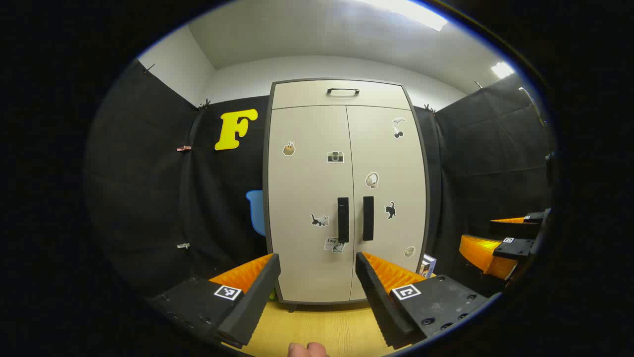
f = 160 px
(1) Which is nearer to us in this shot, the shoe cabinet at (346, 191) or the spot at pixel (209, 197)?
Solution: The shoe cabinet at (346, 191)
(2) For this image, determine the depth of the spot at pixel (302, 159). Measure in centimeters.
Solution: Approx. 46.9 cm
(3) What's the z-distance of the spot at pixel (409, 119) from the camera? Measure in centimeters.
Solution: Approx. 47.1 cm
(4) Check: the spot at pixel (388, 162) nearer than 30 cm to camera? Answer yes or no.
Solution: No
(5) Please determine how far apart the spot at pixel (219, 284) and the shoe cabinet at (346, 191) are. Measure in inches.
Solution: Approx. 16.6 in
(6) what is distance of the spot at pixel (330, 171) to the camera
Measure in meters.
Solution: Approx. 0.464 m
